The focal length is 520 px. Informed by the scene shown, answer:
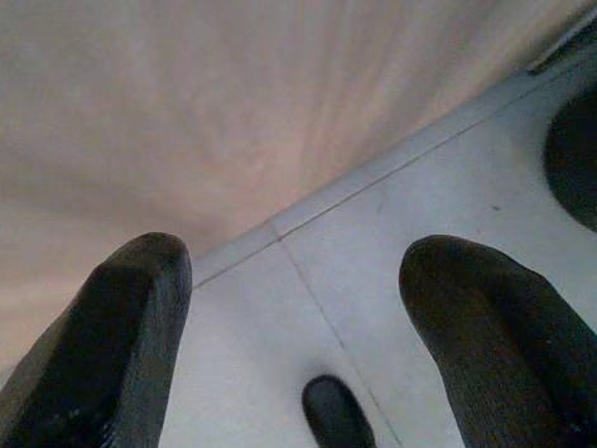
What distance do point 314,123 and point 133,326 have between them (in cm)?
30.1

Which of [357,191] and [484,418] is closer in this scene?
[484,418]

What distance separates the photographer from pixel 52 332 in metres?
0.07

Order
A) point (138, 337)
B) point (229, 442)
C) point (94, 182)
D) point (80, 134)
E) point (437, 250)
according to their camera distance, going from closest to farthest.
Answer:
point (138, 337) → point (437, 250) → point (80, 134) → point (94, 182) → point (229, 442)

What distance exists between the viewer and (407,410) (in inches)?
26.48

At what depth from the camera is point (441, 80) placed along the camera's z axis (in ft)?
1.49

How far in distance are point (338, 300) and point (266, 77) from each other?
48.7cm

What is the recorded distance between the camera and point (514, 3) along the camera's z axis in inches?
13.71

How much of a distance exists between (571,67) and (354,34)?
59.1 centimetres

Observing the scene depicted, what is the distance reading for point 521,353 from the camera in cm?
6.6

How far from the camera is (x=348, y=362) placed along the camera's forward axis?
0.68 m

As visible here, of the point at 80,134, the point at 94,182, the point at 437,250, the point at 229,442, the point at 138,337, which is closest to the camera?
the point at 138,337

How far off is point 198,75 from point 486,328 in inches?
5.74

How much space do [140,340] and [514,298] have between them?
0.168 ft

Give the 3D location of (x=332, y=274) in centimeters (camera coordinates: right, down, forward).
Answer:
(4.4, 6.6, 68.2)

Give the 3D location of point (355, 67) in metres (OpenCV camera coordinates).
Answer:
(0.031, -0.088, 0.289)

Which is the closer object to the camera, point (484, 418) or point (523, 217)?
point (484, 418)

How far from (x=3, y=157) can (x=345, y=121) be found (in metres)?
0.28

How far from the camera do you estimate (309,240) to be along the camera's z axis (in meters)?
0.68

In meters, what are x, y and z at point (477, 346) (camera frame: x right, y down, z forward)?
(0.026, 0.018, 0.077)

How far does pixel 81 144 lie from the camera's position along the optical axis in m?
0.18

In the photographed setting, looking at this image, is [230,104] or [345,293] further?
[345,293]

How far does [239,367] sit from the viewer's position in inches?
26.38
